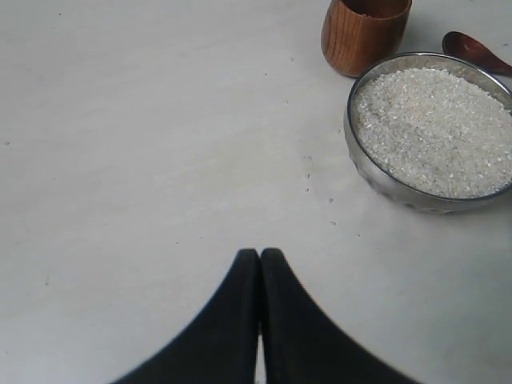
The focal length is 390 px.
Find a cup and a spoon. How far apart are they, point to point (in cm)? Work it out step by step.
Cup: at (363, 31), depth ≈ 34.9 cm
Spoon: at (461, 46), depth ≈ 43.2 cm
Gap in the image plane ≈ 12.9 cm
Depth gap = 43.2 - 34.9 = 8.3 cm
Distance = sqrt(gap in the image plane^2 + depth gap^2) = sqrt(12.9^2 + 8.3^2) = 15.3 cm
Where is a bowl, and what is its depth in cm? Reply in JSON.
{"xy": [381, 180], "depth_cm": 28.7}
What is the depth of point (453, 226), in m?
0.33
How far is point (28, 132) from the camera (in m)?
0.37
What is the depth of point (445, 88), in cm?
33.6
